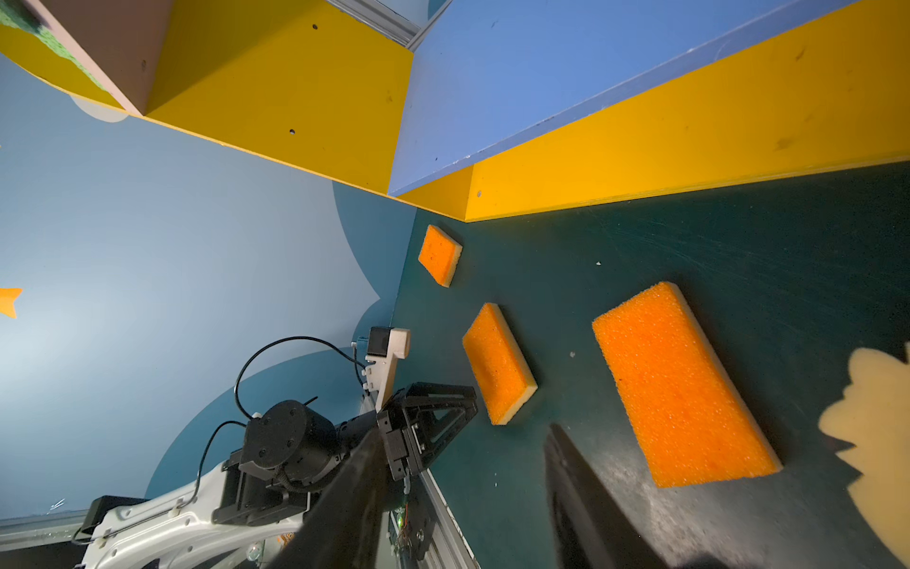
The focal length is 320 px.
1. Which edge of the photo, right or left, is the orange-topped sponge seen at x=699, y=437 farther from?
Left.
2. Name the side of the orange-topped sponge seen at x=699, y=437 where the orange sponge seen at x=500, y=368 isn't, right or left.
Right.
